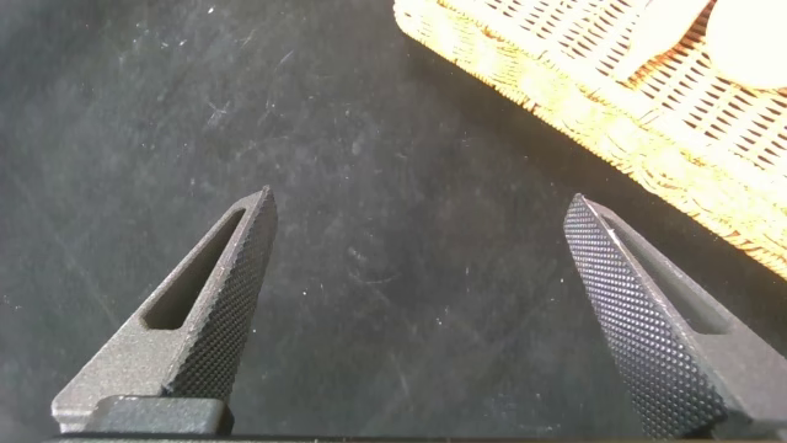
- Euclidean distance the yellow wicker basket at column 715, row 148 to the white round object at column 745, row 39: 9.2 cm
